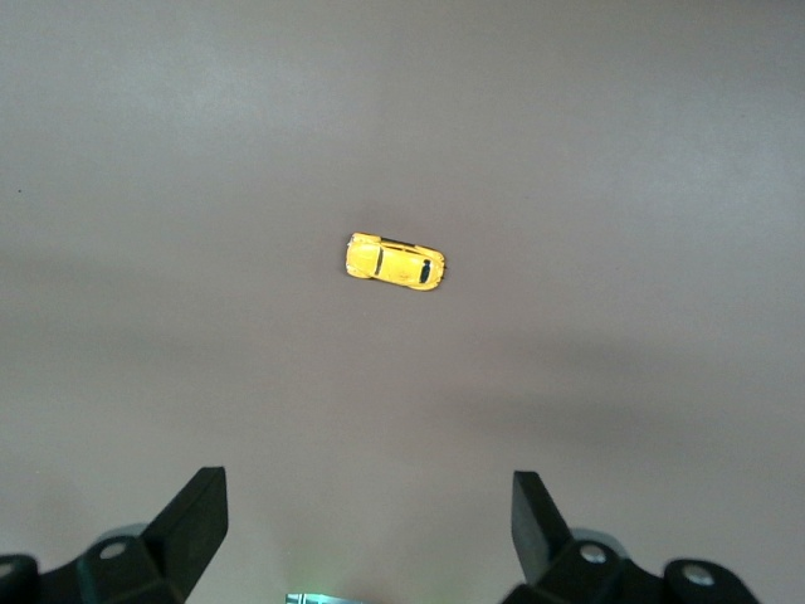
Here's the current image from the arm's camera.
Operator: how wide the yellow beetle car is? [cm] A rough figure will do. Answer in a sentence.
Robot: The real width of the yellow beetle car is roughly 4 centimeters.
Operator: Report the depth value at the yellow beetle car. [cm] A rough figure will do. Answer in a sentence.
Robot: Looking through the camera, the yellow beetle car is about 51 centimeters away.
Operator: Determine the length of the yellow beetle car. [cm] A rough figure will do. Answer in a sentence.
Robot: Measured end to end, the yellow beetle car is approximately 10 centimeters.
